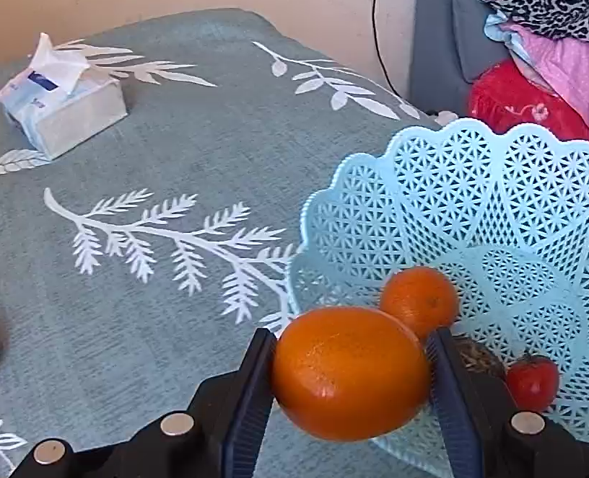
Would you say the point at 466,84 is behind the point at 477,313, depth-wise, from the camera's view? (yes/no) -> Yes.
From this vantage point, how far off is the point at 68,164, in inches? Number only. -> 13.5
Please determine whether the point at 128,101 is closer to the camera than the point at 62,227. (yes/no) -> No.
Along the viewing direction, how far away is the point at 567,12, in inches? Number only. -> 41.6
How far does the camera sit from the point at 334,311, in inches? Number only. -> 4.5
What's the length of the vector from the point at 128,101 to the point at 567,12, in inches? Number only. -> 52.0
